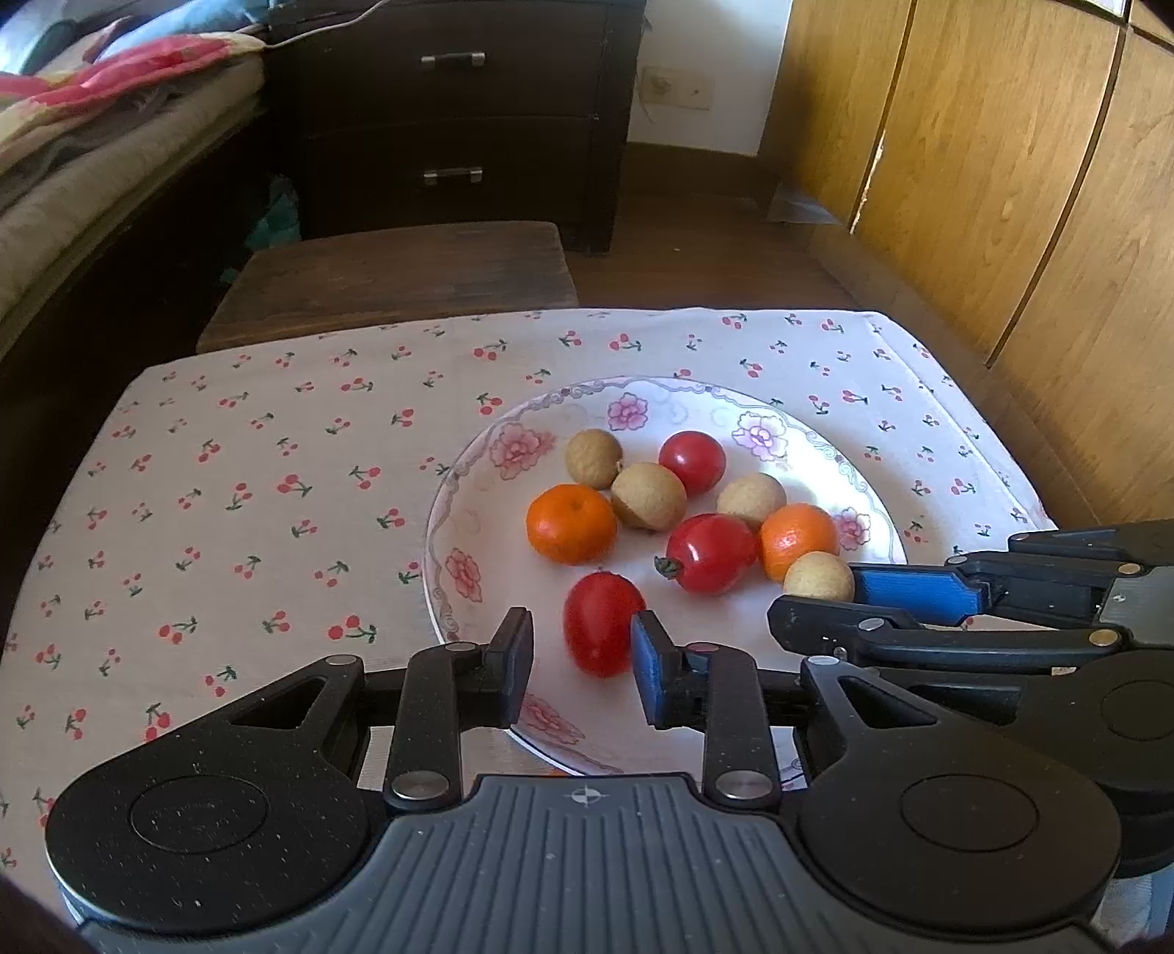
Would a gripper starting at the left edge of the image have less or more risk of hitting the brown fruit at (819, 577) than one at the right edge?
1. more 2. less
2. less
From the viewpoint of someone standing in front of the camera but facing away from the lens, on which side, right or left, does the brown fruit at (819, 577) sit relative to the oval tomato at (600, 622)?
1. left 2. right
2. right
